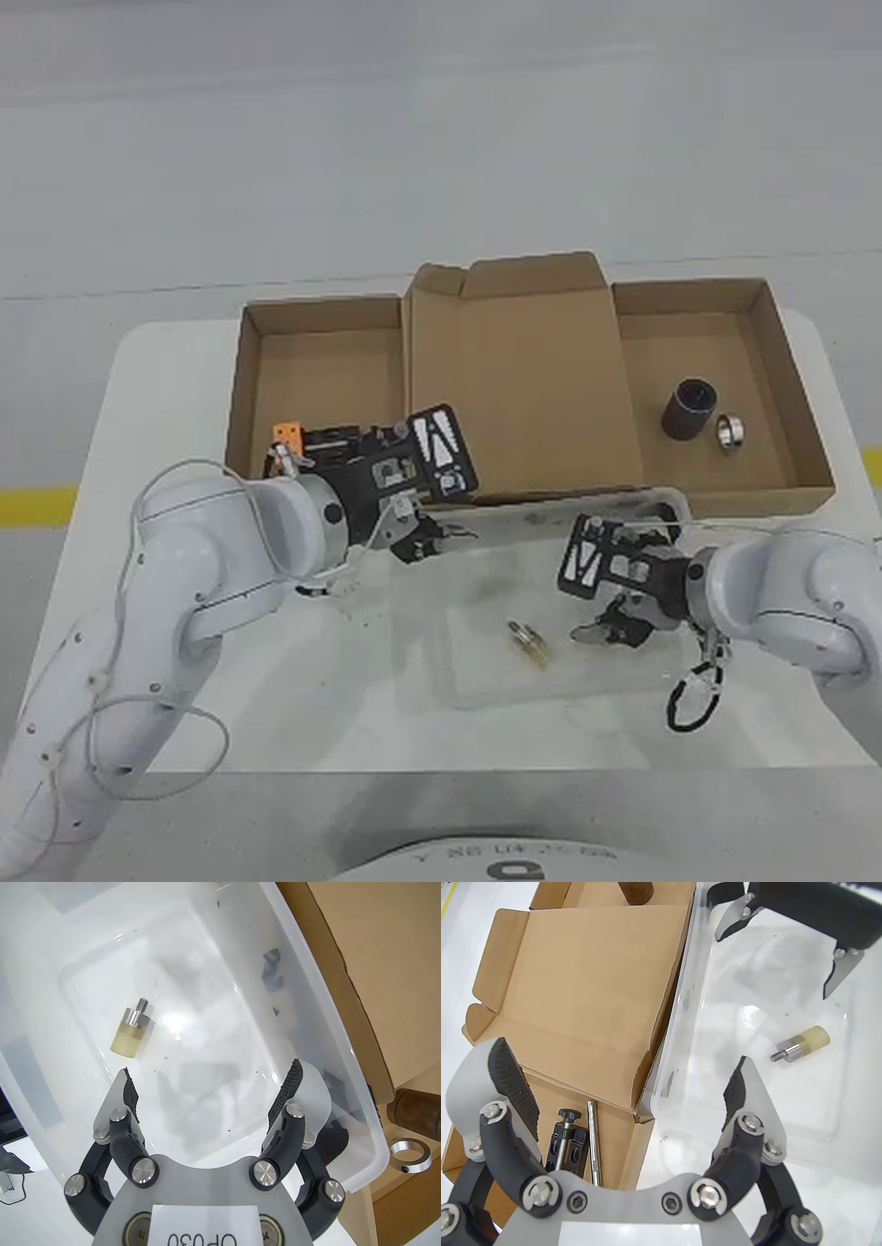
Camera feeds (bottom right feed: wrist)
1. Ranking point (827,1194) and the slim steel rod at pixel (593,1141) by distance from the camera, which comes out farther?
the slim steel rod at pixel (593,1141)
2. What's the distance to point (695,1067) from the camera position?
about 31.4 cm
3. What's the depth to point (782,976)?
about 30.6 cm
4. Which object has the greater depth, point (738,905) or point (535,900)?
point (535,900)
5. Point (695,1067) to the slim steel rod at pixel (593,1141), how far?
about 17.9 cm
6. Find the distance between point (839,973) and the camera.
about 20.8 cm
